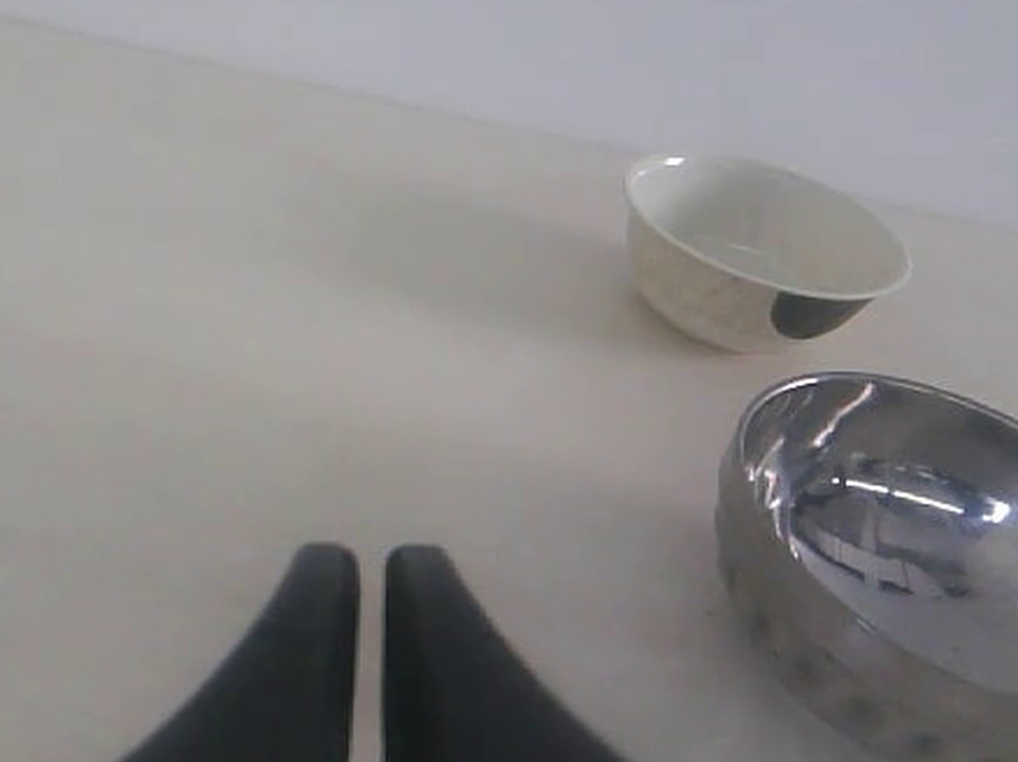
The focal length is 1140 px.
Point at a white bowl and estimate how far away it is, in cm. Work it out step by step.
Position in the image: (789, 263)
Edge pixels: (631, 253), (905, 253)
Apparent size = 905 − 631 = 274 px
Real size ≈ 11.6 cm
Depth = focal length × real size ÷ apparent size = 1140 × 11.6 ÷ 274 = 48.3 cm
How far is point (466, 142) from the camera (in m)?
0.636
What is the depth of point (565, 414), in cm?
44.0
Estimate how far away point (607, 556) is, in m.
0.380
